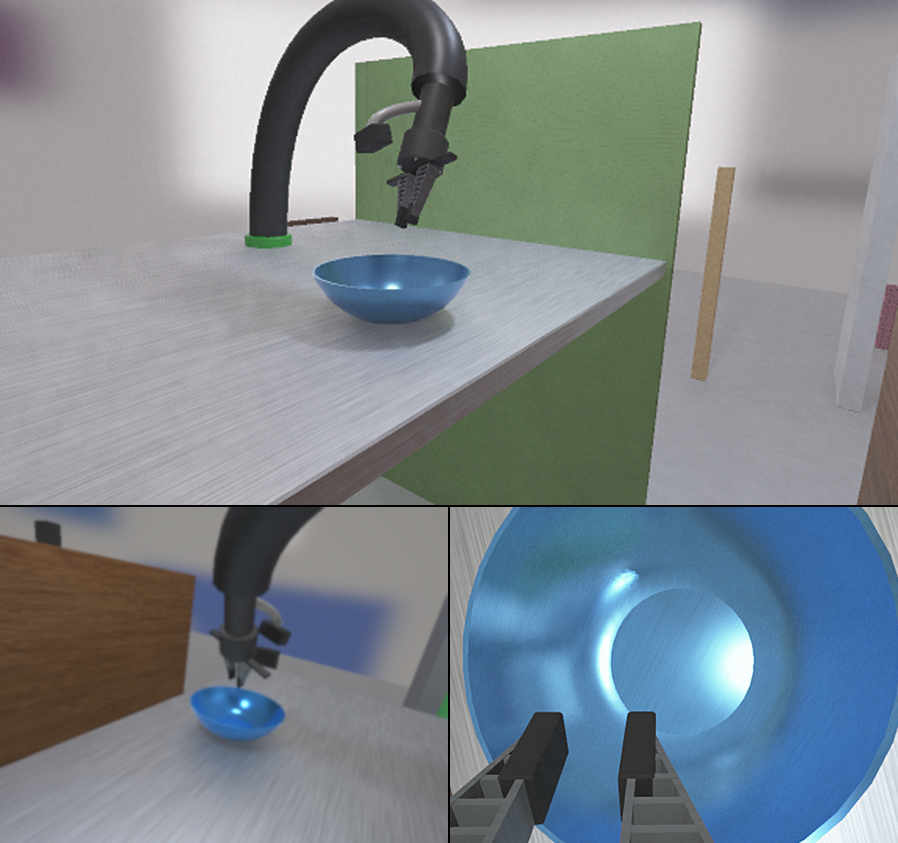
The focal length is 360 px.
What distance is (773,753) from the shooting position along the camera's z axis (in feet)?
0.532

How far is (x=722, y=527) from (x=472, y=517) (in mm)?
160

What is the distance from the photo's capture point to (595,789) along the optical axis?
0.175 meters

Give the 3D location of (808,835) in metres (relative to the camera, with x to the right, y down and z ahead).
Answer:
(0.048, 0.057, 0.127)

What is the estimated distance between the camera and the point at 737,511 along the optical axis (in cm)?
15.6

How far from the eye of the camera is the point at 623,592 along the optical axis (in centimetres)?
19.2

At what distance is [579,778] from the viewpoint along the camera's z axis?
17.6 cm

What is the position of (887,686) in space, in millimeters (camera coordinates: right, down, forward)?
(73, 4, 123)

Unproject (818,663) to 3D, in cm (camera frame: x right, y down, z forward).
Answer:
(6.2, -0.5, 15.5)

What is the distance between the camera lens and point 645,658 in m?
0.191

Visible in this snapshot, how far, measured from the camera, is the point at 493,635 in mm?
170

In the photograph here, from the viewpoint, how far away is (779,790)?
15.1 centimetres

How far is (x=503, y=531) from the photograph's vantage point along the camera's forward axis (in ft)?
0.509
